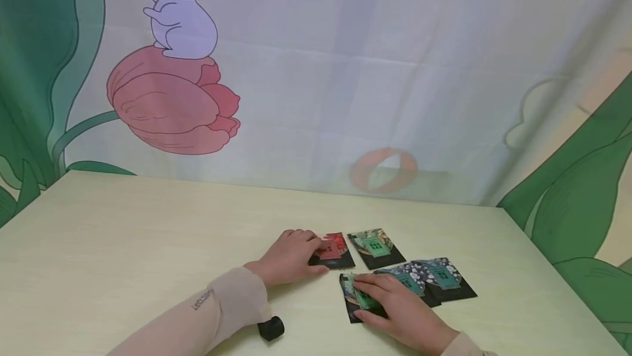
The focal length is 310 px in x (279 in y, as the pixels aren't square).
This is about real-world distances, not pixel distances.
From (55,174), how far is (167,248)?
1.126 ft

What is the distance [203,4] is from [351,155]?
1.271 ft

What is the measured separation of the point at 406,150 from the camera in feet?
2.074

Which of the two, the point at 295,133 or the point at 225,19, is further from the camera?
the point at 295,133

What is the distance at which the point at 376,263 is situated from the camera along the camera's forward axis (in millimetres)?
547

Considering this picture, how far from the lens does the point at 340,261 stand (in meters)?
0.536

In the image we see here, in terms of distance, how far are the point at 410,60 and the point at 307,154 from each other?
0.886 ft

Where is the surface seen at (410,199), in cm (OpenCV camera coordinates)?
(22.6, 5.7, 74.2)

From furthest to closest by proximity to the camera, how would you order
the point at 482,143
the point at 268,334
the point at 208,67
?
1. the point at 482,143
2. the point at 208,67
3. the point at 268,334

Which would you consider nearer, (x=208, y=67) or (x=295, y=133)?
(x=208, y=67)

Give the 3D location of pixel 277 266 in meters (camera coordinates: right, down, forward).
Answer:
(-0.055, 0.144, 0.445)

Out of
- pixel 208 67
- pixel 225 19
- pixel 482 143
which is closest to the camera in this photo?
pixel 225 19

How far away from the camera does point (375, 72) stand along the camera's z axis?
0.526 metres

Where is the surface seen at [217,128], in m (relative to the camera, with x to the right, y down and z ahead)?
(-0.192, -0.106, 0.587)

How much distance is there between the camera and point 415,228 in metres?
0.655

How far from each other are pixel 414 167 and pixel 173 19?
0.535m

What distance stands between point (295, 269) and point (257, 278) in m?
0.071

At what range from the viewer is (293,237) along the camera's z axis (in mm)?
508

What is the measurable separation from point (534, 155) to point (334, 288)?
0.521 m

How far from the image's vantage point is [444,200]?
0.748 meters

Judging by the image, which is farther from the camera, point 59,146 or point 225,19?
point 59,146

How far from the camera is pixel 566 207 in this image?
580 millimetres

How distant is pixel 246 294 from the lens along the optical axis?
38.0 centimetres
